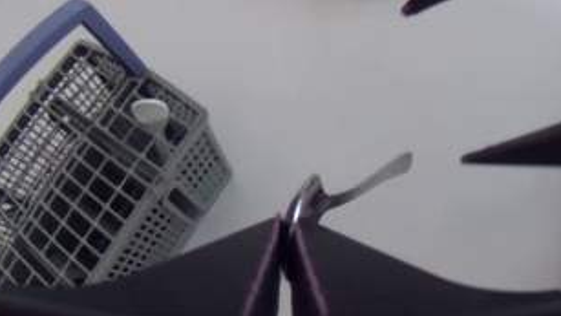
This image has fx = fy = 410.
[request] Depth to the spot at pixel (154, 238), please. [millimetres] A rough figure will do.
[reply] 302 mm
[request] The spot at pixel (452, 66) from the spot at pixel (147, 251), distance? [millimetres] A rough figure will do.
[reply] 351 mm
[request] Kindly provide the distance between the spot at pixel (251, 183) and the spot at pixel (39, 227). [millimetres] A rough figure will do.
[reply] 194 mm
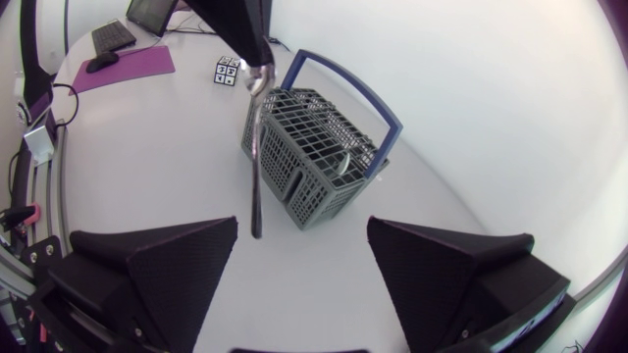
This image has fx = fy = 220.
[request] Depth to the spot at pixel (176, 102), please. [millimetres] A rough figure will do.
[reply] 444 mm
[request] The spot at pixel (191, 253) from the spot at pixel (386, 126), distance? [millimetres] A rough figure will do.
[reply] 760 mm
[request] Kindly provide the distance between the spot at pixel (330, 182) and the spot at pixel (176, 102). [millimetres] A rough figure will do.
[reply] 411 mm
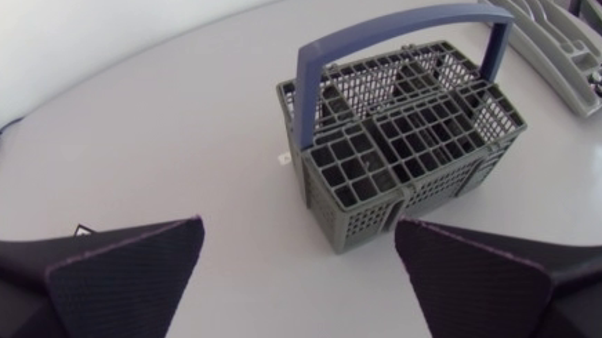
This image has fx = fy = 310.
[request] Depth to the spot at pixel (554, 39), please. [millimetres] A rough figure will do.
[reply] 523 mm
[request] The basket near (402, 151) from the spot at pixel (554, 39), distance? [millimetres] A rough figure will do.
[reply] 658 mm
[request] Kindly provide the distance between the spot at pixel (460, 206) and the spot at pixel (536, 94). [millimetres] A rough figure will do.
[reply] 301 mm
